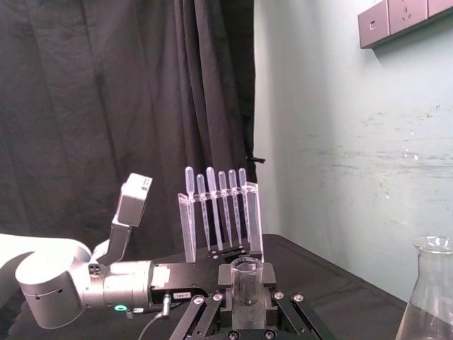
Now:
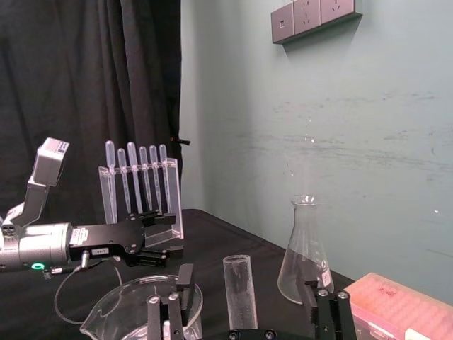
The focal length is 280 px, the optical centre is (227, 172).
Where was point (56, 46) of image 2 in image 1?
[139, 75]
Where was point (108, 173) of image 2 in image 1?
[187, 201]
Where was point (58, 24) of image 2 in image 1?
[142, 55]
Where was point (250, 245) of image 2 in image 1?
[346, 286]
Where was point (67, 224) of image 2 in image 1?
[149, 263]
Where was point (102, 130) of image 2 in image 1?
[179, 151]
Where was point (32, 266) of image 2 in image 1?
[116, 308]
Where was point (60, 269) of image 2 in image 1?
[141, 309]
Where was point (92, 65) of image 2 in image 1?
[170, 89]
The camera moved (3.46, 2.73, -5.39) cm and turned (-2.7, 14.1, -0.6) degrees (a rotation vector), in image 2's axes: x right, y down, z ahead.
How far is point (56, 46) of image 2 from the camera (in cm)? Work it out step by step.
Match in image 1: (139, 75)
Lens distortion: small
Without the rotation = (139, 75) rotated by (2.7, -14.1, 0.6) degrees = (54, 46)
Parallax in x = 54 − 56 = -2 px, too small to triangulate
Depth ≈ 103.5 cm
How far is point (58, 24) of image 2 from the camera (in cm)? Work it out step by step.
Match in image 1: (142, 55)
Lens distortion: small
Without the rotation = (142, 55) rotated by (2.7, -14.1, 0.6) degrees = (57, 23)
Parallax in x = 57 − 58 = -1 px, too small to triangulate
Depth ≈ 102.7 cm
